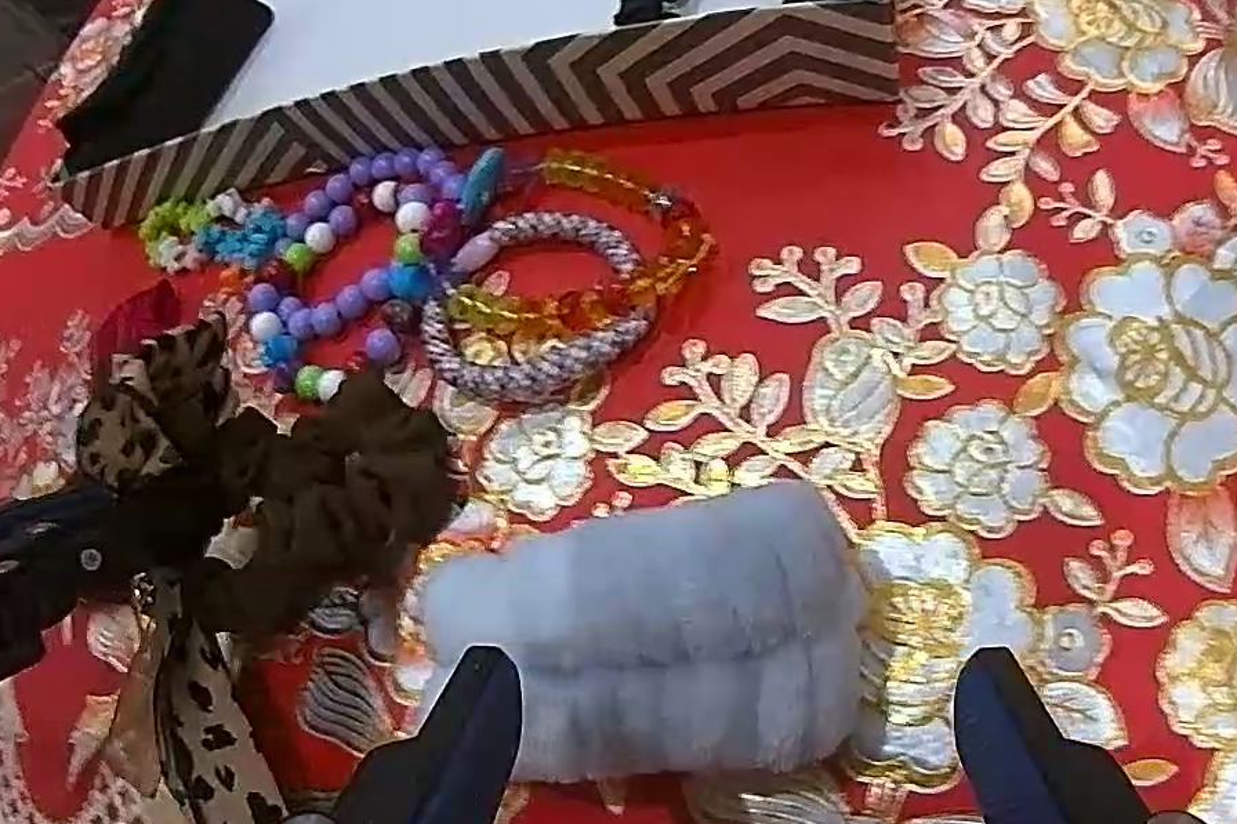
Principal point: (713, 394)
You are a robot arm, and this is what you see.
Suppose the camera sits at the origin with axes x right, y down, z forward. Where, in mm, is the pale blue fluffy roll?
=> (-7, 30, 131)
